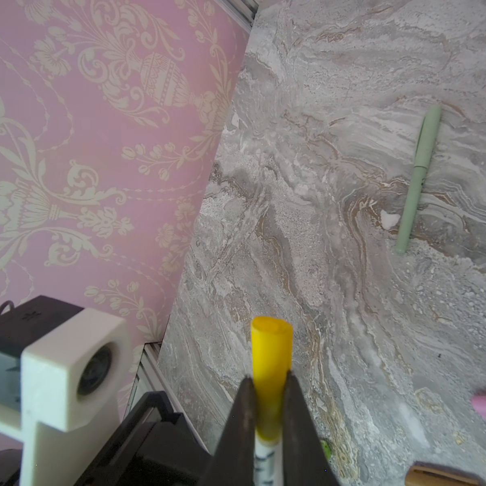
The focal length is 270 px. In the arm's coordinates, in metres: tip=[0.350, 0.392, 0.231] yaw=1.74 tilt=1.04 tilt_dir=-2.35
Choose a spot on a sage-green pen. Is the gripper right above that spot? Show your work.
Sage-green pen: pixel (418, 176)
Where the gripper would land: (432, 353)
Gap right in the image: about 0.017 m (measured in the arm's xy plane; from this camera angle, the point appears left of the landing spot)
Gap up in the image: about 0.150 m
Image right, in the arm's axes = (cos(yaw), sin(yaw)) = (cos(1.74), sin(1.74)) = (-0.168, 0.986)
Image up, in the arm's axes = (-sin(yaw), cos(yaw)) = (-0.986, -0.168)
Move = gap right * image right + gap up * image up = 0.017 * (-0.168, 0.986) + 0.150 * (-0.986, -0.168) = (-0.151, -0.008) m
New position = tip + move = (0.350, 0.392) + (-0.151, -0.008) = (0.199, 0.384) m
Length of the move = sqrt((-0.151)^2 + (-0.008)^2) = 0.151 m
Lined up (within 0.02 m)? 0.151 >= 0.02, so no
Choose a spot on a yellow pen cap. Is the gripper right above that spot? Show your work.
Yellow pen cap: pixel (270, 349)
Where the gripper would land: (432, 353)
Gap right in the image: about 0.014 m (measured in the arm's xy plane; from this camera angle, the point appears left of the landing spot)
Gap up in the image: about 0.014 m
Image right, in the arm's axes = (cos(yaw), sin(yaw)) = (cos(1.74), sin(1.74)) = (-0.168, 0.986)
Image up, in the arm's axes = (-sin(yaw), cos(yaw)) = (-0.986, -0.168)
Move = gap right * image right + gap up * image up = 0.014 * (-0.168, 0.986) + 0.014 * (-0.986, -0.168) = (-0.016, 0.011) m
New position = tip + move = (0.350, 0.392) + (-0.016, 0.011) = (0.334, 0.403) m
Length of the move = sqrt((-0.016)^2 + 0.011^2) = 0.019 m
Lined up (within 0.02 m)? 0.019 < 0.02, so yes
